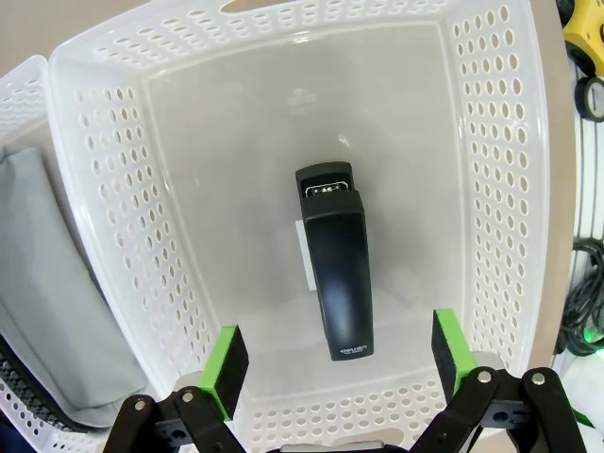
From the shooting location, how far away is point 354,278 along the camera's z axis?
167mm

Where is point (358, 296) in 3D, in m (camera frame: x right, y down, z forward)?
(0.028, 0.034, 0.174)

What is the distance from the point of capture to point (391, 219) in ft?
0.688

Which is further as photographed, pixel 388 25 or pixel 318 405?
pixel 318 405

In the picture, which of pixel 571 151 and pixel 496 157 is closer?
pixel 496 157

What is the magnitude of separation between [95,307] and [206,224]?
0.108 meters

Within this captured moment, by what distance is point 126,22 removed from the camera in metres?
0.105

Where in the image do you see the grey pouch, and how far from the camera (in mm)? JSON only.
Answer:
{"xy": [46, 283], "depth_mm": 181}

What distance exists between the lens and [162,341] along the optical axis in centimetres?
17.3

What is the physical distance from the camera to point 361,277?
0.167m

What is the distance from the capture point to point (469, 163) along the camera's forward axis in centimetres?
19.3

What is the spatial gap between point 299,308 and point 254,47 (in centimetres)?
16.8

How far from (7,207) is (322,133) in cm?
20.6

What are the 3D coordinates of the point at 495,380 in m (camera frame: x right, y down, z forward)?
(0.058, 0.044, 0.084)

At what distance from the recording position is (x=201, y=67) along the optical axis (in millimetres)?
175

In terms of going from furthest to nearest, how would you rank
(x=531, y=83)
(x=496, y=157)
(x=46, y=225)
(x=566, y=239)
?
1. (x=566, y=239)
2. (x=46, y=225)
3. (x=496, y=157)
4. (x=531, y=83)

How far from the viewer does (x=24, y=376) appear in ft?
0.483

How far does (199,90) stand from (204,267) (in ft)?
0.369

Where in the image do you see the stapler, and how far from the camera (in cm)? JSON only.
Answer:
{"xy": [338, 278], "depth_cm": 16.6}
